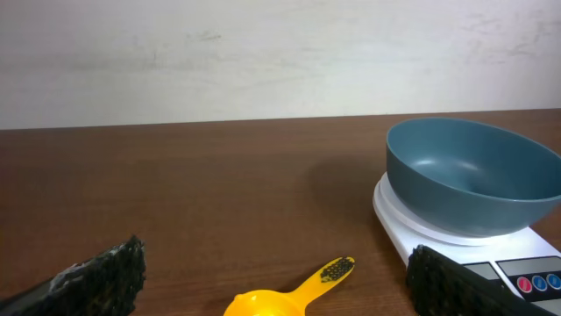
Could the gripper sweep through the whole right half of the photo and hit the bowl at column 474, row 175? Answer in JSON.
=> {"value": "yes"}
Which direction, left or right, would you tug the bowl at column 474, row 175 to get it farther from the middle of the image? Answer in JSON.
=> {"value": "right"}
